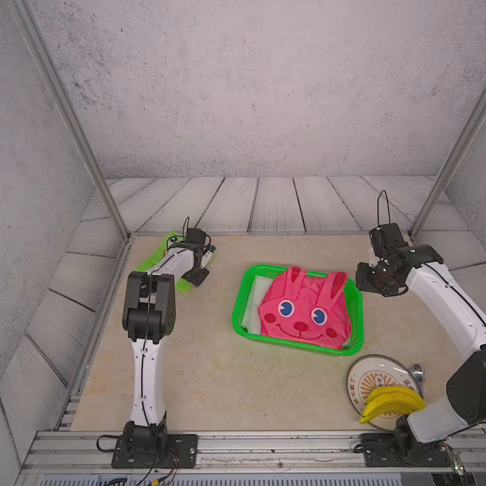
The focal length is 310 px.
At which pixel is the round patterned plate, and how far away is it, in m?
(369, 373), 0.863 m
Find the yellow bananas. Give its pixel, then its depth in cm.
(384, 401), 75.0 cm
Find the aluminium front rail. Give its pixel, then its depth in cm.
(219, 453), 75.8 cm
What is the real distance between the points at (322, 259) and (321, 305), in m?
0.28
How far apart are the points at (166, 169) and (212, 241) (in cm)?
32.7
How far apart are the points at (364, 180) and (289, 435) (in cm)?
85.1
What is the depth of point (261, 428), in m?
0.78
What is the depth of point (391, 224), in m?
0.67
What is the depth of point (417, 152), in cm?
100.7
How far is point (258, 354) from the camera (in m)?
0.91
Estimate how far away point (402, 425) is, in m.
0.68
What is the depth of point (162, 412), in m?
0.68
